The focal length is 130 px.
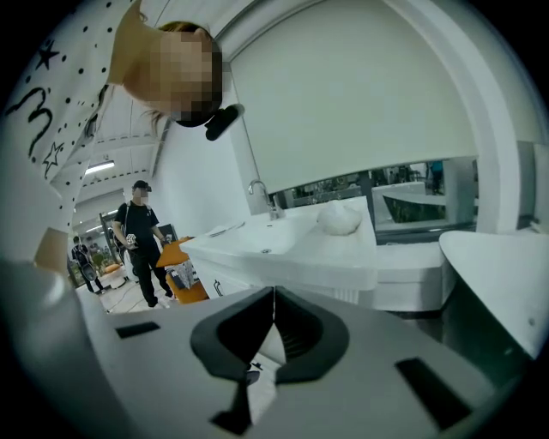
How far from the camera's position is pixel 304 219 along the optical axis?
24.86 inches

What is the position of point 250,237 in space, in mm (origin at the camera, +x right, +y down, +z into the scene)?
(-167, 115, 829)

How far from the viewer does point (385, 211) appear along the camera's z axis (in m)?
1.162

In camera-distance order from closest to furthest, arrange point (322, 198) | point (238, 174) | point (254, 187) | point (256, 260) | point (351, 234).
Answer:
1. point (256, 260)
2. point (351, 234)
3. point (238, 174)
4. point (254, 187)
5. point (322, 198)

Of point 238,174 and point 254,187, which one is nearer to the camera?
point 238,174

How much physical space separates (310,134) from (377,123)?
40.7 cm

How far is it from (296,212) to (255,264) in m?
0.494

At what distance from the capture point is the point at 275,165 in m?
0.931

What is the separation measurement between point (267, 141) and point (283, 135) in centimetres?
14.6

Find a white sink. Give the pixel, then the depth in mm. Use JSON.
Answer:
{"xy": [283, 240], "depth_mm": 662}

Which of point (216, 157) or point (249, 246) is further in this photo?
point (216, 157)

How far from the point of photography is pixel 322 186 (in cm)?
132.3

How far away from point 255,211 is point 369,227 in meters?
0.842

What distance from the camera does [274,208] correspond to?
757 mm

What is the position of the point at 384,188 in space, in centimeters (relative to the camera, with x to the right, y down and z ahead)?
(112.6, -33.5, 109.7)

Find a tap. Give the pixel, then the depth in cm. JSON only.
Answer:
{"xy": [274, 212], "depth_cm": 76.9}

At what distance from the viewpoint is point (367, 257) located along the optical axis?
17.8cm

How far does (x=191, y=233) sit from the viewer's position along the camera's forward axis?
194.5 centimetres

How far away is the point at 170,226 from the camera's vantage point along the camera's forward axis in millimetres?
2686
